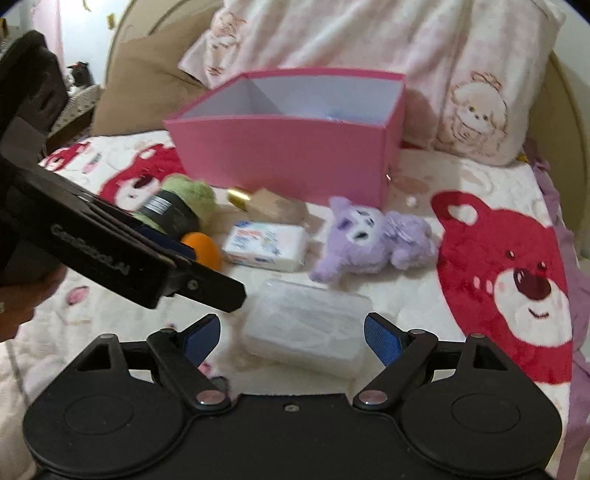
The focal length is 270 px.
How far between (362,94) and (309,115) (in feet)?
0.353

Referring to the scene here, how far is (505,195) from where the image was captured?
10.81 inches

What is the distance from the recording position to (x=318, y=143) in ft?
0.810

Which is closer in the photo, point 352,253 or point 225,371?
point 225,371

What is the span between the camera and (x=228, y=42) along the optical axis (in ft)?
1.312

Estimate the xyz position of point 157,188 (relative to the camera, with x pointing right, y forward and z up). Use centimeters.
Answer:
(-22.1, 40.4, 11.4)

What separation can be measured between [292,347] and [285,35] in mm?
488

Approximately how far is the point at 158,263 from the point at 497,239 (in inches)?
12.20

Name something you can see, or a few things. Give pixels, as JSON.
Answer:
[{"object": "clear plastic case", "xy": [306, 328]}]

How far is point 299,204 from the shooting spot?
0.288m

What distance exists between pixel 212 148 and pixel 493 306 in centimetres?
35.4

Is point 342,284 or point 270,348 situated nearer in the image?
point 270,348

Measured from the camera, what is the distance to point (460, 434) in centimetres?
3.8

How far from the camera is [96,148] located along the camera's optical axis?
23.93 inches

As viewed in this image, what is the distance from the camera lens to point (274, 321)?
204 millimetres

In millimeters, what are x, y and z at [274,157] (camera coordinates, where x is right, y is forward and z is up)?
(-19, 285, 109)

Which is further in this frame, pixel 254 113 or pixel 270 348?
pixel 254 113

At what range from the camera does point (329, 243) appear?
249 millimetres
